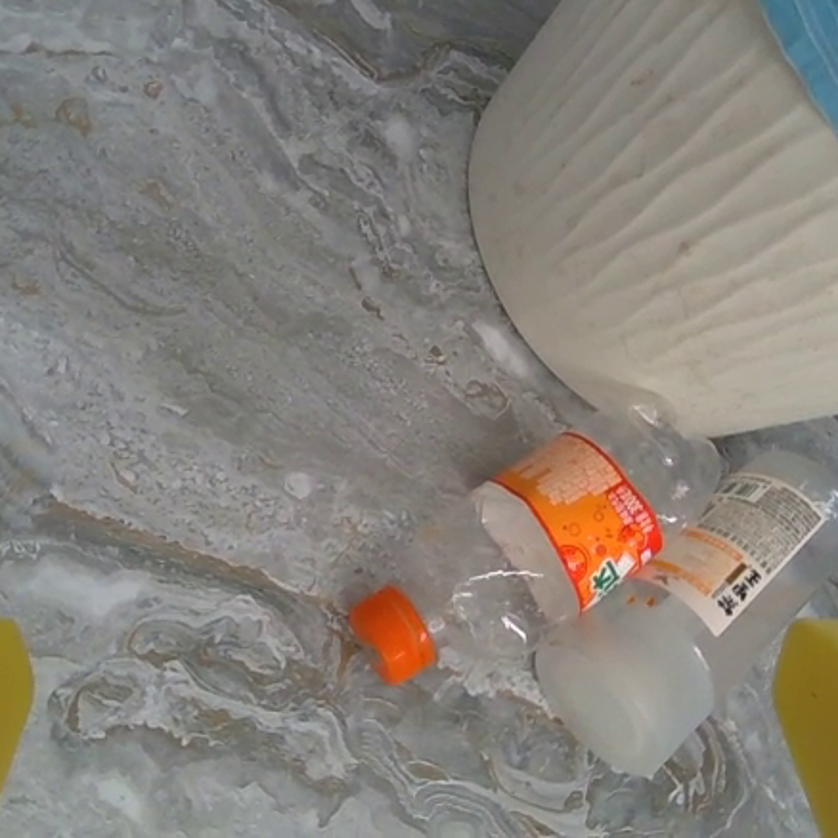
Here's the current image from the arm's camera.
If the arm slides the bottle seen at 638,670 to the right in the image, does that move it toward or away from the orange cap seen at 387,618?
away from
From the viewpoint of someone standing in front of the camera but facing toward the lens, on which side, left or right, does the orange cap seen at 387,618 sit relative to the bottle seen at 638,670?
right
